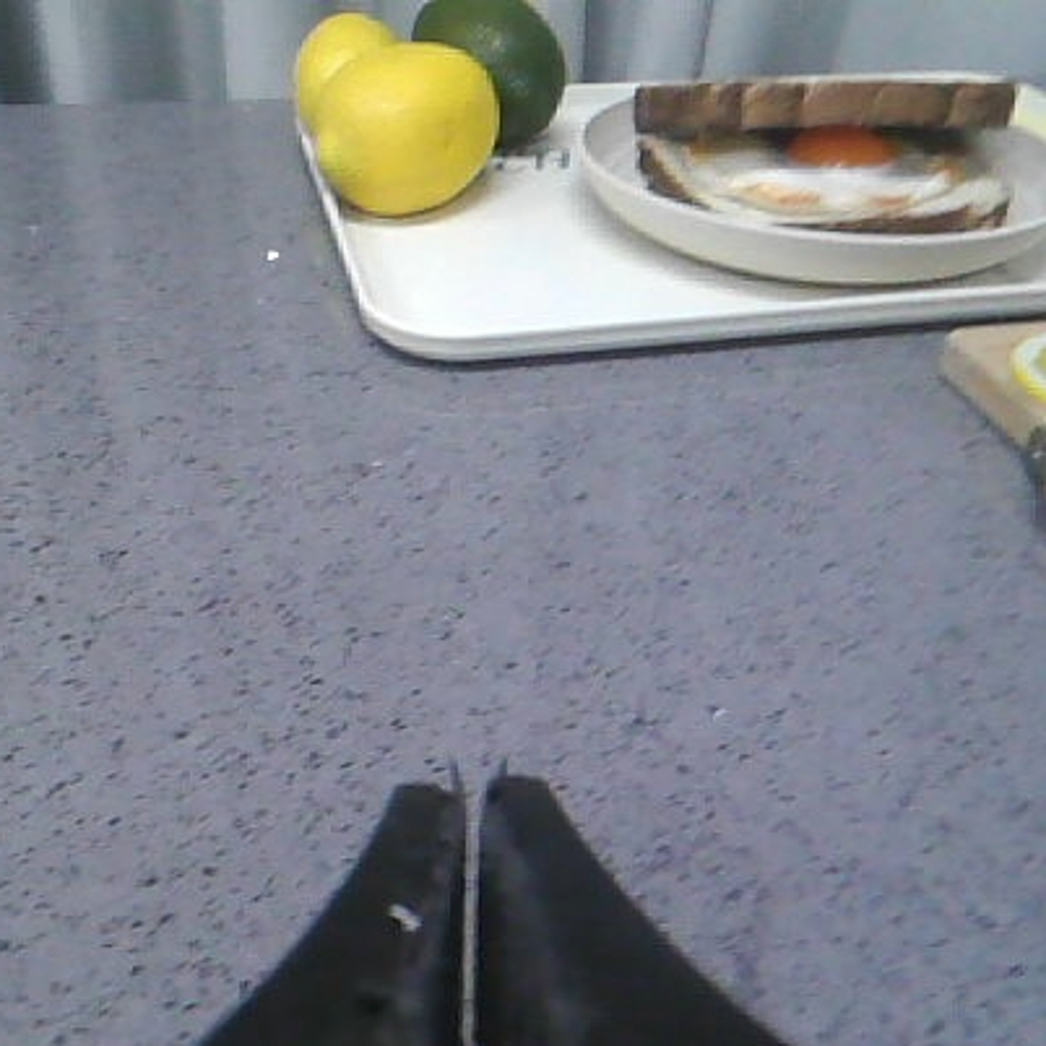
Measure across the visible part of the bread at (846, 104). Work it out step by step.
Physical size ~ 14.7 cm
Edges: (635, 112), (1012, 98)
Size in the image = sqrt((1012 - 635)**2 + (112 - 98)**2) = 377 px
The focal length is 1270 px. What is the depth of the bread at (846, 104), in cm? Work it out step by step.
Depth = focal length * physical size / size in the image = 1270 * 14.7 / 377 = 49.5 cm
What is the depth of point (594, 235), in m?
0.519
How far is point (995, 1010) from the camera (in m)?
0.226
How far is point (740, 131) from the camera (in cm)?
51.0
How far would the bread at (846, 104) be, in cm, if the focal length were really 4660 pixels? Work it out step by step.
Depth = focal length * physical size / size in the image = 4660 * 14.7 / 377 = 181.7 cm
